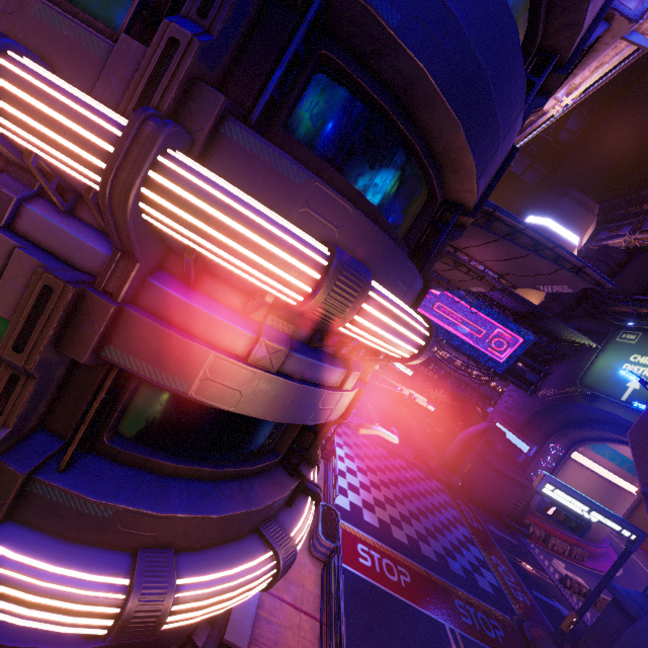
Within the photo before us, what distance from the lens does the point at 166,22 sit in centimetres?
304

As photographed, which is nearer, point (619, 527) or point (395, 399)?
point (619, 527)

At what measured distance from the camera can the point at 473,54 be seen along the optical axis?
154 inches

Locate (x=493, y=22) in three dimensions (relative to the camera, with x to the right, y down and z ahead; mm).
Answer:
(2027, -3601, 3873)

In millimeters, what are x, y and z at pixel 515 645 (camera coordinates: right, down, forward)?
(8675, 14534, 14648)

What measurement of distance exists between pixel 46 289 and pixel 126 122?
1.87m

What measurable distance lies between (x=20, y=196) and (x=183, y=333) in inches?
95.8

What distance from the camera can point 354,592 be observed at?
12.3 m

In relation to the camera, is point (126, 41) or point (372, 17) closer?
point (126, 41)

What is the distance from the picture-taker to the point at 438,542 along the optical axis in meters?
19.1

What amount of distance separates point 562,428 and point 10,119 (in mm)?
35697

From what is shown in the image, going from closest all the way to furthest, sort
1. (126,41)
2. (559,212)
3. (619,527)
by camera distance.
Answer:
(126,41) < (619,527) < (559,212)

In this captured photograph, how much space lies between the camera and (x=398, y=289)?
5.02 metres

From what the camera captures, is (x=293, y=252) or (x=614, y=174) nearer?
(x=293, y=252)

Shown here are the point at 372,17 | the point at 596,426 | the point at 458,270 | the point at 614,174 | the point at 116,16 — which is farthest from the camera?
the point at 614,174

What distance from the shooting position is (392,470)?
25.1 m

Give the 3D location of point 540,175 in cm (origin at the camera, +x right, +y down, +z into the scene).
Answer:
(4833, -3316, 7244)

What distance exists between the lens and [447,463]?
107 feet

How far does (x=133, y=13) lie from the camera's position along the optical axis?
3449 millimetres

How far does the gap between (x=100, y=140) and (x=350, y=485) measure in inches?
803

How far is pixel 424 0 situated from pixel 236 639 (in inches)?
486

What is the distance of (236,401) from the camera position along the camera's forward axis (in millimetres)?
4180

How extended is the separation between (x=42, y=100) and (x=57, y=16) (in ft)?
4.13
